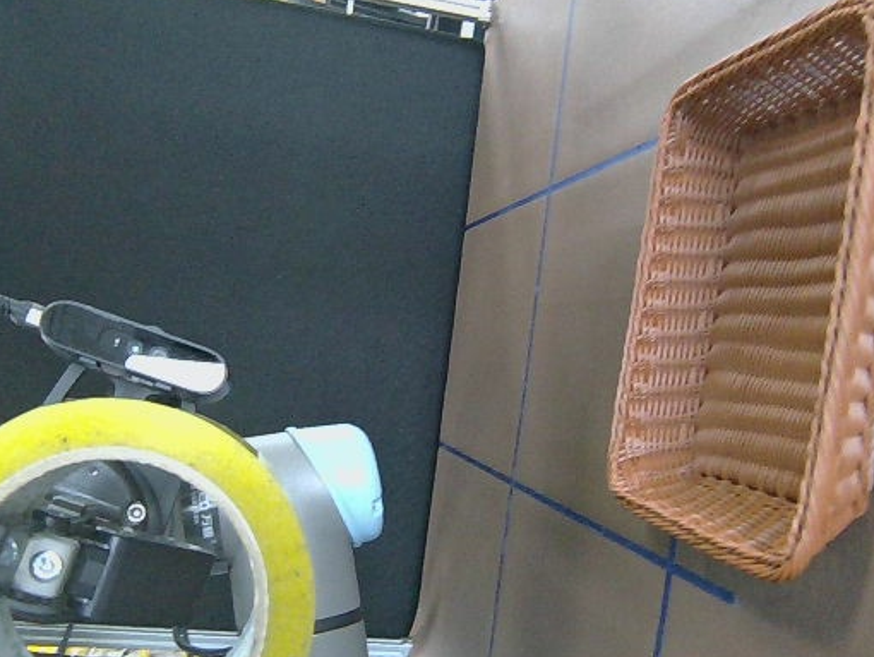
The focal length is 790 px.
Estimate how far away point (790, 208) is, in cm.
57.7
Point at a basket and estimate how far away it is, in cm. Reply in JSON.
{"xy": [746, 287], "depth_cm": 61.8}
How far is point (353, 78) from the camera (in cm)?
139.9
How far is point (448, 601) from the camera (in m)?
1.323
